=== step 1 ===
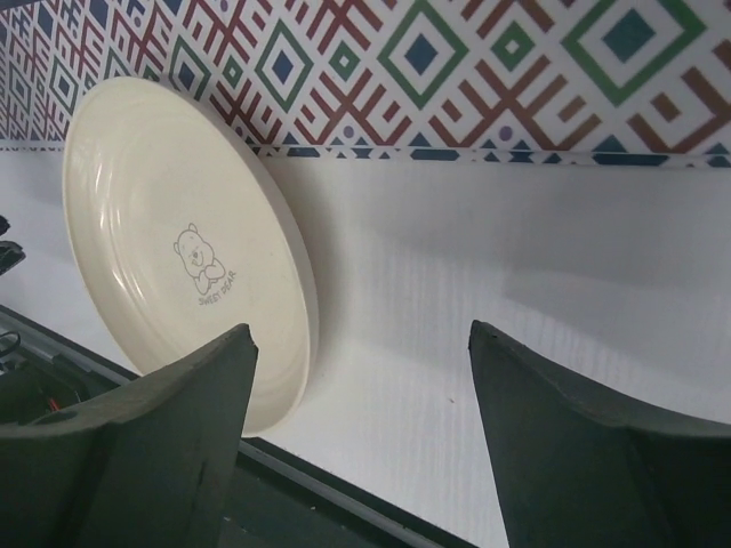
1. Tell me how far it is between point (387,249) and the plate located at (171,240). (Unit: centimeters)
Roughly 15.3 centimetres.
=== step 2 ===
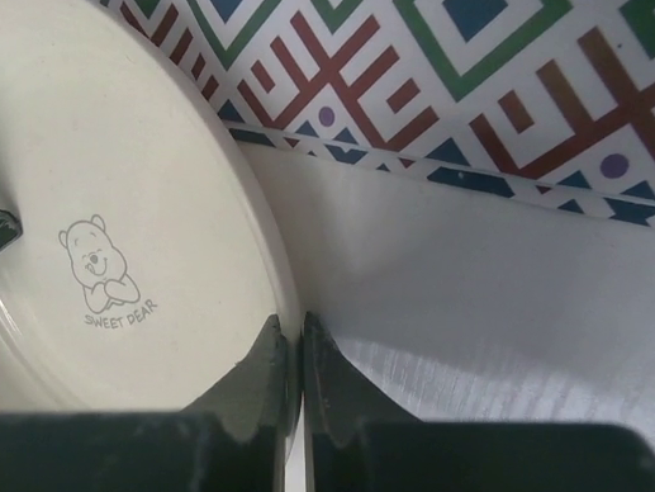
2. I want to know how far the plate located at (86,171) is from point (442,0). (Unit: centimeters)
Straight line: 12.9 centimetres.
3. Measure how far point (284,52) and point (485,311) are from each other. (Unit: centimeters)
Roughly 7.9 centimetres in a straight line.
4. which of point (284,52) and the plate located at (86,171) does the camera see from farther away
The farther one is the plate located at (86,171).
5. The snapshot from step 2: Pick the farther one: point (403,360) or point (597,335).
Point (403,360), it's more distant.
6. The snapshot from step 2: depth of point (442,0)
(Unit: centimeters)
Somewhere near 10.0 centimetres.
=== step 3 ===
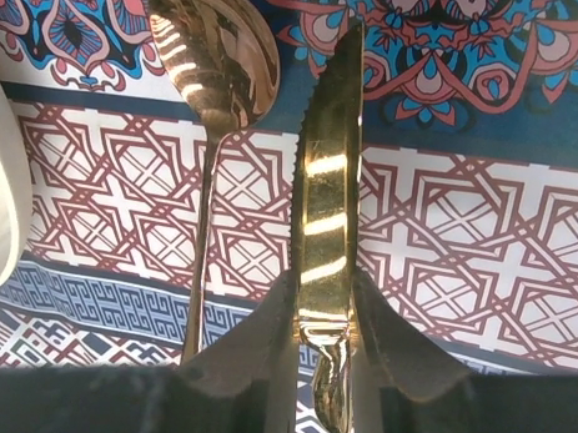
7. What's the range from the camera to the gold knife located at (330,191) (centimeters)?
Close to 12.3 centimetres.
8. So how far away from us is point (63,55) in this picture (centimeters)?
Maybe 17.1 centimetres.
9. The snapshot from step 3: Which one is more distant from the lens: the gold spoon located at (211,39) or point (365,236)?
Probably point (365,236).
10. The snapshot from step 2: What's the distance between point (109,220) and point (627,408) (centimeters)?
I'd say 16.2 centimetres.
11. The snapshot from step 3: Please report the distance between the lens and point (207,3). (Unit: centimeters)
About 12.1 centimetres from the camera.
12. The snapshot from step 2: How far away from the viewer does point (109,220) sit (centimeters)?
I'd say 17.1 centimetres.
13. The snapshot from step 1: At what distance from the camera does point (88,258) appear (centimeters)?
I'd say 29.5 centimetres.
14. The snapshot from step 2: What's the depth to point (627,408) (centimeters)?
Close to 10.9 centimetres.
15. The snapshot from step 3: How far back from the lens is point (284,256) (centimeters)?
Maybe 19.2 centimetres.
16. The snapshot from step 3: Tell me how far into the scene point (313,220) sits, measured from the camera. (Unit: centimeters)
12.7 centimetres from the camera.
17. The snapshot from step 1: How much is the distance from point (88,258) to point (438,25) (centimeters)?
26.7 centimetres
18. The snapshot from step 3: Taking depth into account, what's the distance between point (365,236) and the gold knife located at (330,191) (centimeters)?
I'd say 5.3 centimetres.
